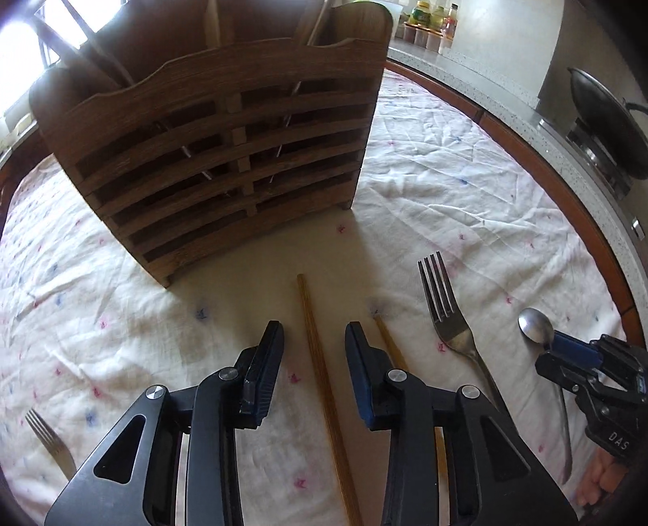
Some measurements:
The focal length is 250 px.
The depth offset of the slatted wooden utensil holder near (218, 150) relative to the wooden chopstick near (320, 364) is -2.7cm.
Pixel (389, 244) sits 16.0cm from the camera.
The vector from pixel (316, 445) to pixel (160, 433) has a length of 7.6cm.
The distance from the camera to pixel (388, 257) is 15.5cm.
